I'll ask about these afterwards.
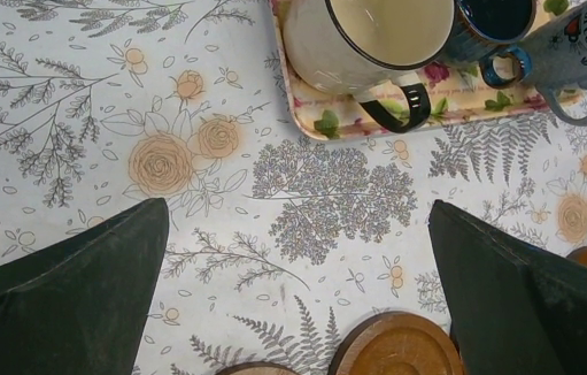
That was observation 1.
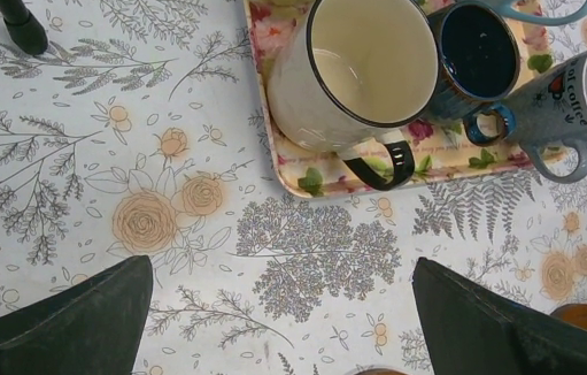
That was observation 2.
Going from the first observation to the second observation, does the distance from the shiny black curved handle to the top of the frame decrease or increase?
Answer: increase
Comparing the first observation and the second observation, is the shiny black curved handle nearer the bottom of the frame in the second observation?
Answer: yes
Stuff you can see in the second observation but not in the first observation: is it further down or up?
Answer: up
